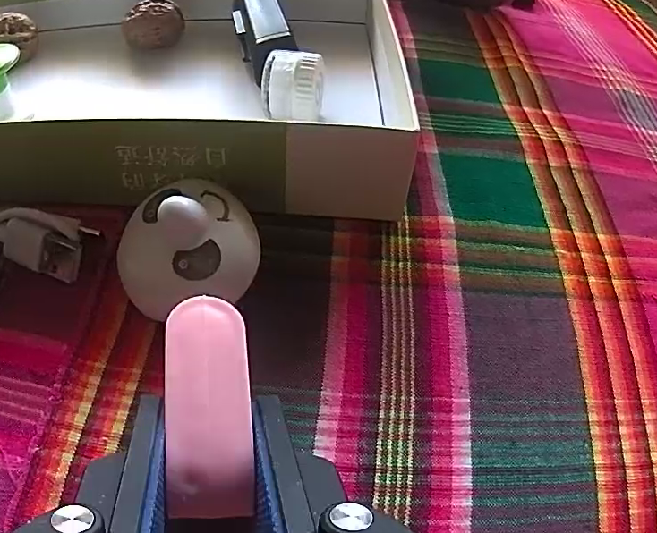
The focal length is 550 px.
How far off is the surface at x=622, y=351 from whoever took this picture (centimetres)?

15.1cm

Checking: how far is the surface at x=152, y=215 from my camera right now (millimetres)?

145mm

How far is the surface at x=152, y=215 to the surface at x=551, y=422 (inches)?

4.8in

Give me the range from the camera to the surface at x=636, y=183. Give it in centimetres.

20.4cm

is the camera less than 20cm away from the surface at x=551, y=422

yes

